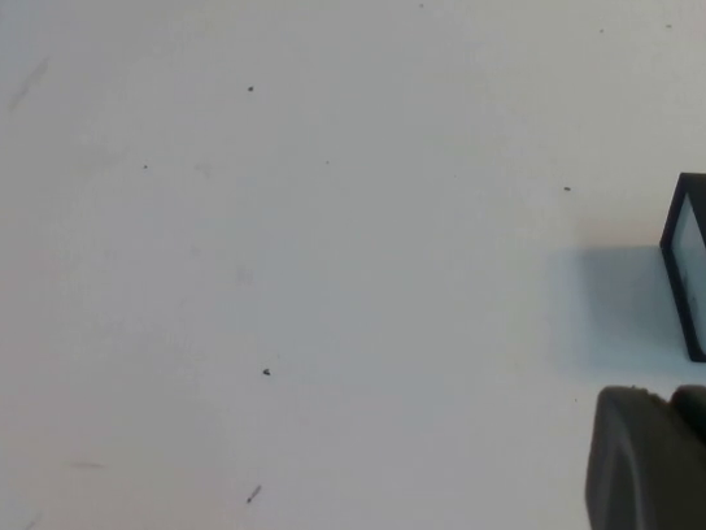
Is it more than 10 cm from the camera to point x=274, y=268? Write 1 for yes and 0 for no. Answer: 1
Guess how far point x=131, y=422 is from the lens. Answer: Approx. 26.2 cm.
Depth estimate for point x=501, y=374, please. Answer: Approx. 27.0 cm.
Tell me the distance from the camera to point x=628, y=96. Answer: Approx. 37.7 cm.
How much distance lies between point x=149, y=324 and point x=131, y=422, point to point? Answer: Approx. 4.2 cm.
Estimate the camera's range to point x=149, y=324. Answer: Approx. 29.1 cm.
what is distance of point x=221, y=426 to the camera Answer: Approx. 25.9 cm.
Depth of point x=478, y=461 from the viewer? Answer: Approx. 24.8 cm.
